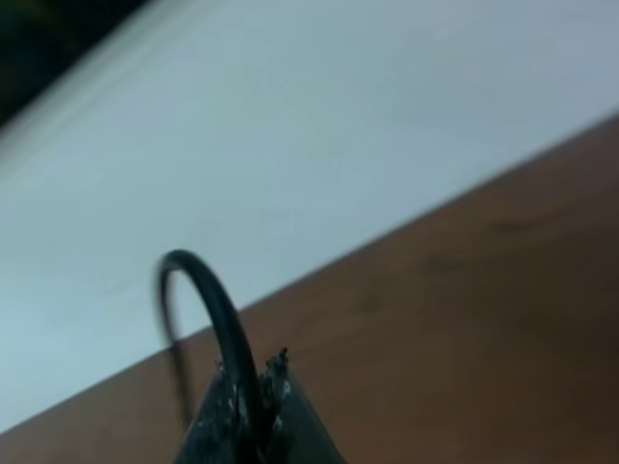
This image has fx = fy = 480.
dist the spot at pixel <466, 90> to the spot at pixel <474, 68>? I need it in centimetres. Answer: 2.3 centimetres.
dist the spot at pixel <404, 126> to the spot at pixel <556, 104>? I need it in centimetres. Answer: 16.1 centimetres.
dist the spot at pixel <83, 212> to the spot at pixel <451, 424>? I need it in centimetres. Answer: 45.1 centimetres.
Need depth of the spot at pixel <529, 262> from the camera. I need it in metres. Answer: 0.507 metres.
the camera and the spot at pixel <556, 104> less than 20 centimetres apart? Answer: No.
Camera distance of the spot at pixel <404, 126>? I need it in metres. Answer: 0.534 metres.
